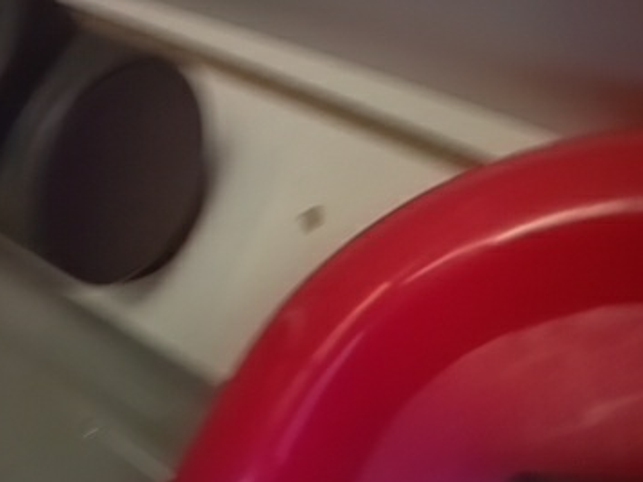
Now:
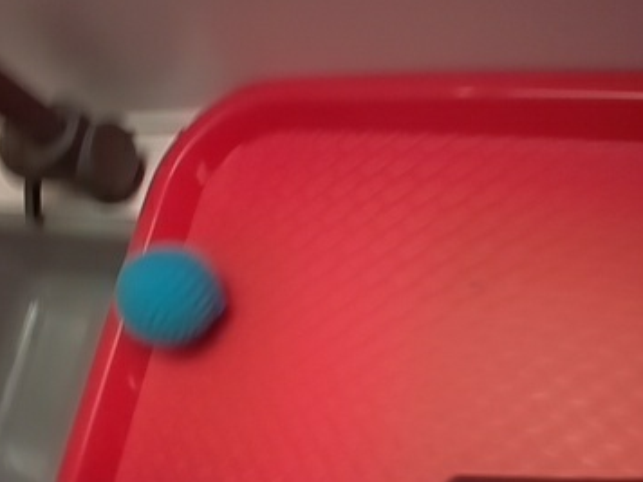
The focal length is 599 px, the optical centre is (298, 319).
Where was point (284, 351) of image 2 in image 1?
out of view
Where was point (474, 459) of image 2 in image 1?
out of view
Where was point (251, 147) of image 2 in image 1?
[618, 327]
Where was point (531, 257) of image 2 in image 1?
out of view
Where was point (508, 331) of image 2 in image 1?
out of view
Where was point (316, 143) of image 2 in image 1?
out of view
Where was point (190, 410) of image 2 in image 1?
out of view
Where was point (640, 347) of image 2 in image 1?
out of view
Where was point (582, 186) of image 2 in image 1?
out of view
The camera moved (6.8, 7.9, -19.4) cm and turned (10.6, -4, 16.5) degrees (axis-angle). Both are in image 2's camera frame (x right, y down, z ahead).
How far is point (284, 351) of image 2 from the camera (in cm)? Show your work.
In image 1: out of view, so can't triangulate
Estimated depth ≈ 23.3 cm
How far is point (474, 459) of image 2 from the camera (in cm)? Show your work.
In image 1: out of view, so can't triangulate
Estimated depth ≈ 19.7 cm
